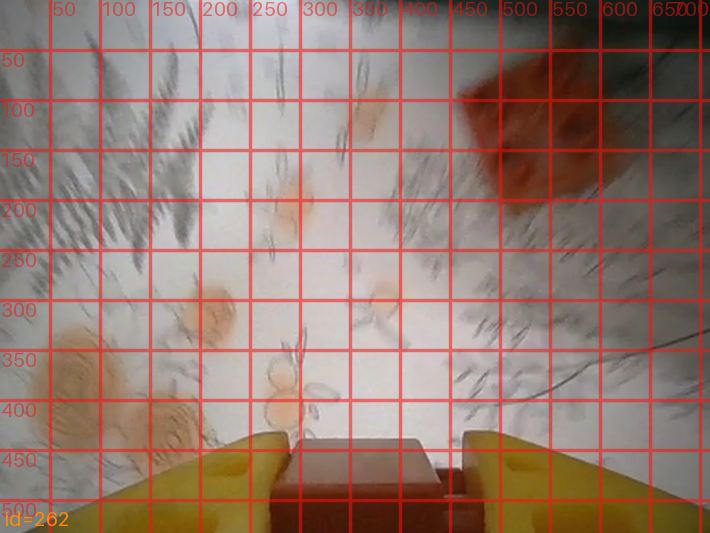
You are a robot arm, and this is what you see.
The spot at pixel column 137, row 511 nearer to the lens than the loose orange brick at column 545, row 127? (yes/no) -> Yes
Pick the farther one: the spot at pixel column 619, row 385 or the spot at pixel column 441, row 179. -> The spot at pixel column 441, row 179 is further away.
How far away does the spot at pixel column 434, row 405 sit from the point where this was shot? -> About 17.5 cm from the camera.
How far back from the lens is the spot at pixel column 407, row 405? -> 17.8 cm.
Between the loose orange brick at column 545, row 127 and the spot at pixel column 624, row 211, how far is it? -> 3.1 cm
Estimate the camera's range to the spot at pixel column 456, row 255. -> Looks like 17.8 cm.
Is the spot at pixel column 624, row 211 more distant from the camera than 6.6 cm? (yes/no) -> Yes
